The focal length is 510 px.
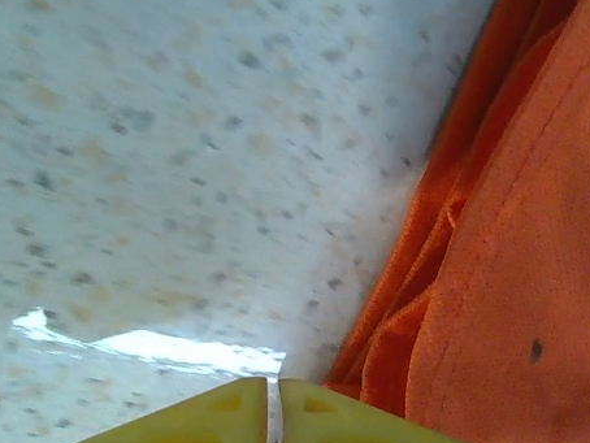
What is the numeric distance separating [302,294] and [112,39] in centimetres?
6.4

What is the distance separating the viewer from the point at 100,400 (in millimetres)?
102

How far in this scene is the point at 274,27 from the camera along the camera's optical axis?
0.284ft

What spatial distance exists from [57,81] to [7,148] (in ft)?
0.044

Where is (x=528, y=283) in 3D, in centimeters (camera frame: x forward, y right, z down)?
(12.5, 5.6, 1.5)

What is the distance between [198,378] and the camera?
10.9 centimetres

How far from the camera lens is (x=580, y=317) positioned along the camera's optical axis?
0.138 metres

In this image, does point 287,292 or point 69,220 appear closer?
point 69,220

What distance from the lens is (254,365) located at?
0.374 ft

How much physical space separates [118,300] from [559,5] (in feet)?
0.339

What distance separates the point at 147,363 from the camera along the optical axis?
0.337ft

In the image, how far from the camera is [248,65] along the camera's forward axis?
0.087 meters

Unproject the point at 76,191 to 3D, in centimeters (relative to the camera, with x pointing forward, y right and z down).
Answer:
(8.4, -3.7, -0.5)

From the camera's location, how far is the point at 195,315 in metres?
0.103

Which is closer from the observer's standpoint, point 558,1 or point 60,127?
point 60,127

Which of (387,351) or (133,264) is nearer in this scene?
(133,264)

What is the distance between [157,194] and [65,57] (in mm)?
27

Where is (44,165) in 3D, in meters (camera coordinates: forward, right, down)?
(0.080, -0.041, -0.009)

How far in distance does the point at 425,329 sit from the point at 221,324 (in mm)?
43

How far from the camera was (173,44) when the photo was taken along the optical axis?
81 mm

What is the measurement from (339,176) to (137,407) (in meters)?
0.065
